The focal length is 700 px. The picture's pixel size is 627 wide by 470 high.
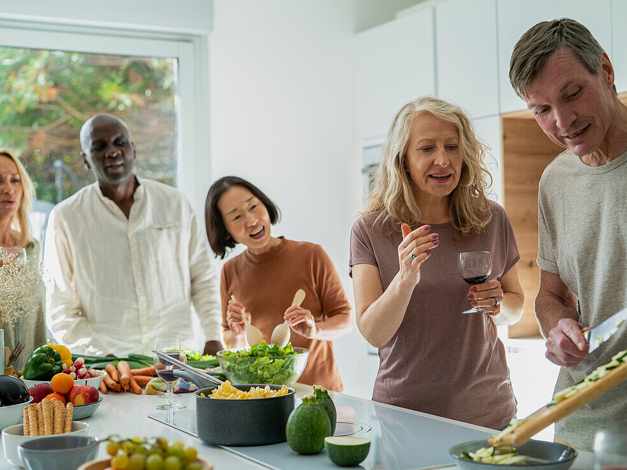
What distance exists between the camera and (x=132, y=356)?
2.50 meters

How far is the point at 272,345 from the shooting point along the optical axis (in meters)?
2.07

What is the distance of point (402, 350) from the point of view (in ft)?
6.54

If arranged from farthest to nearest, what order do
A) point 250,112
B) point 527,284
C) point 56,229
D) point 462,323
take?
point 250,112 > point 527,284 > point 56,229 > point 462,323

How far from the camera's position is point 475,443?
4.20 ft

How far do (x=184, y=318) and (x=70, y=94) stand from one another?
1674mm

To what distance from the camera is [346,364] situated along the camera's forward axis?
4.64 meters

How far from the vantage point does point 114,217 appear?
3.27m

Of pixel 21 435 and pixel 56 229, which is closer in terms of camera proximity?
pixel 21 435

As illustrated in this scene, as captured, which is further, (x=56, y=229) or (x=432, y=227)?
(x=56, y=229)

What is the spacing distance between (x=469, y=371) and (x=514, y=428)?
29.8 inches

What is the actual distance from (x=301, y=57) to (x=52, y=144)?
1656mm

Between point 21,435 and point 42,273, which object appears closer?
point 21,435

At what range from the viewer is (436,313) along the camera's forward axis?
1972 mm

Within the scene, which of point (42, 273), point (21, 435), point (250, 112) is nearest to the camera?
point (21, 435)

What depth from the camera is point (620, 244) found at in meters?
1.61

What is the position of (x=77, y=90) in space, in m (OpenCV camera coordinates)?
(-1.40, -0.86, 4.13)

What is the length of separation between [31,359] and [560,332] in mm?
1504

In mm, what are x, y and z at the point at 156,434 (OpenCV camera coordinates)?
(-370, 470, 1642)

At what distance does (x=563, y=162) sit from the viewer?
1779mm

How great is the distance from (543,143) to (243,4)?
2006mm

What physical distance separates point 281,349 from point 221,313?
1015 millimetres

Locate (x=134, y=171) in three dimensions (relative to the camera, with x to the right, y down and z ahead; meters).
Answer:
(-1.08, -0.39, 4.20)
